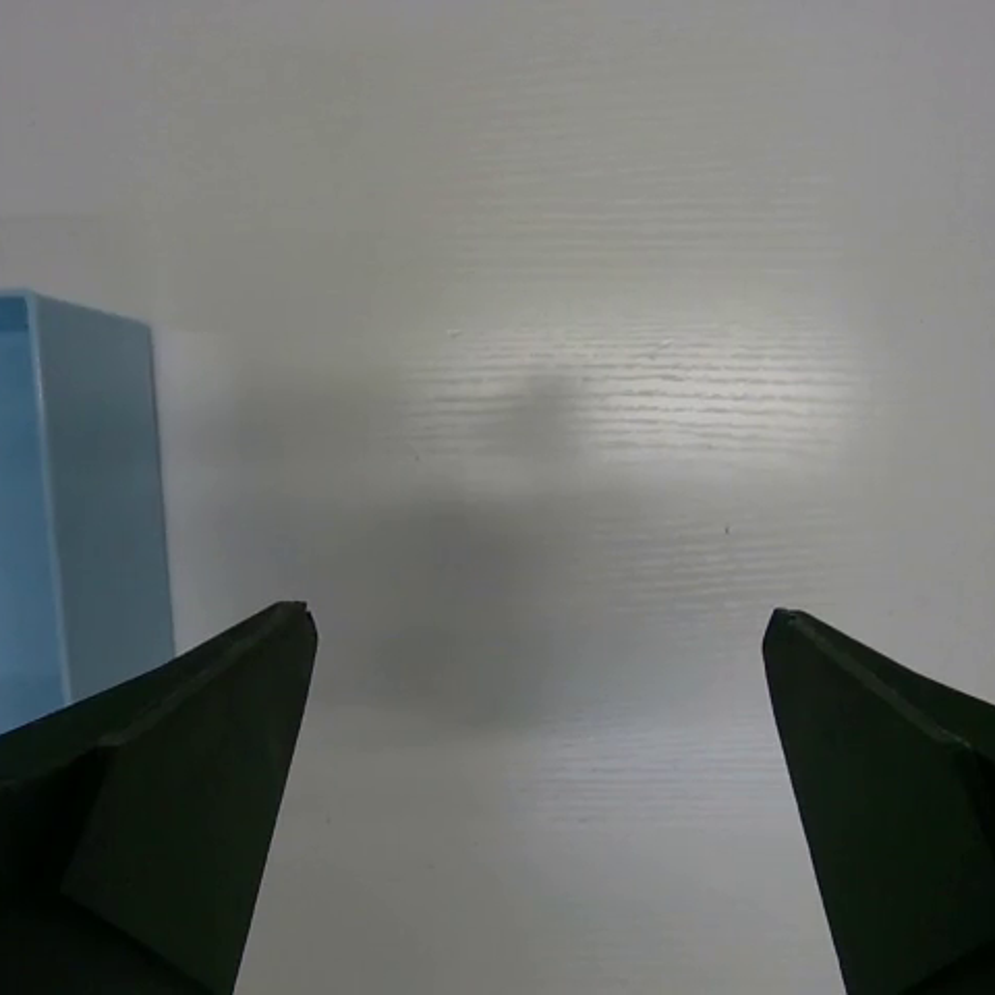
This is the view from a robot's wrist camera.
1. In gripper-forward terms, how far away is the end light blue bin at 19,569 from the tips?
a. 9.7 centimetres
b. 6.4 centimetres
a
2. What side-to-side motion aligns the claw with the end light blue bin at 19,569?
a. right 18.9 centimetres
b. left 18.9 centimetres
b
